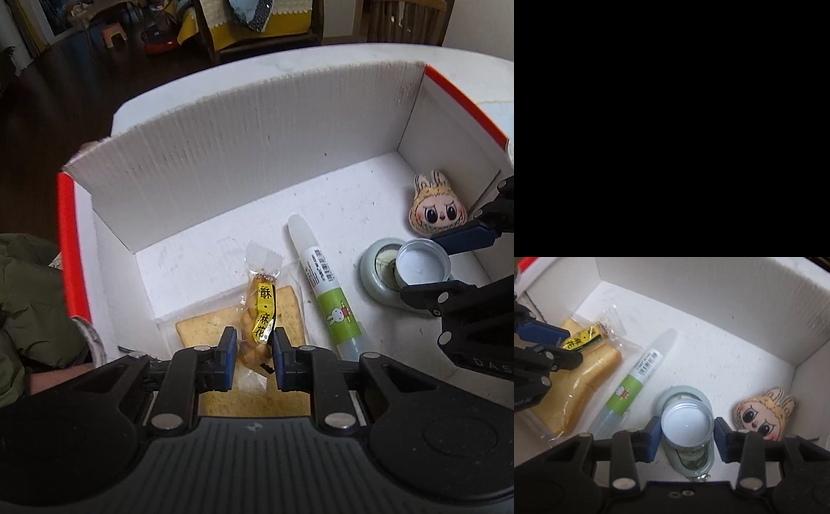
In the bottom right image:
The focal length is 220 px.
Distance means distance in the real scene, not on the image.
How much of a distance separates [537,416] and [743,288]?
226 mm

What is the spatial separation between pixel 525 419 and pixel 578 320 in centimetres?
13.2

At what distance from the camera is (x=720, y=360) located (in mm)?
222

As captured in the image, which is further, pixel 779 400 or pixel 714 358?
pixel 714 358

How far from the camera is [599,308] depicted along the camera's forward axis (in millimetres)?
244

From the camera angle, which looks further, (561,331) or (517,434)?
(517,434)

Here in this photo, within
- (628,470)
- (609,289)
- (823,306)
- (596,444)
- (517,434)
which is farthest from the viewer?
(609,289)

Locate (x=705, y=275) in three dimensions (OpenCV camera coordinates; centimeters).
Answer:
(3.0, -10.2, 18.0)

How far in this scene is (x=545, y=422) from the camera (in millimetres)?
175

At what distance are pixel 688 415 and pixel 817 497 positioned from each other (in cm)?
11.7

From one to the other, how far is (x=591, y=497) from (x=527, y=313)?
149mm

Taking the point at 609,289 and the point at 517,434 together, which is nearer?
the point at 517,434

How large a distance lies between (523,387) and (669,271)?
17.2cm

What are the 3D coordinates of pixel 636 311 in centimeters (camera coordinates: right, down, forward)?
(-4.3, -8.6, 24.2)

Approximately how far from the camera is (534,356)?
0.377ft

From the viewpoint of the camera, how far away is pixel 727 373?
21.8cm

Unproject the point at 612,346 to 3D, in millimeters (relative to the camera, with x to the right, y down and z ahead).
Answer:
(-58, -37, 200)

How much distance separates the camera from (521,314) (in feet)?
0.414

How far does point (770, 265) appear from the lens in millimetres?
137

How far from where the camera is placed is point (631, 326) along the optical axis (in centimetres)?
23.6

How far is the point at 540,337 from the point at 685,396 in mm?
137

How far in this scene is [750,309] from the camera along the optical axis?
188 millimetres

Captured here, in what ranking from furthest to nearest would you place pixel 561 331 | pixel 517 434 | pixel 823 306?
pixel 517 434
pixel 561 331
pixel 823 306
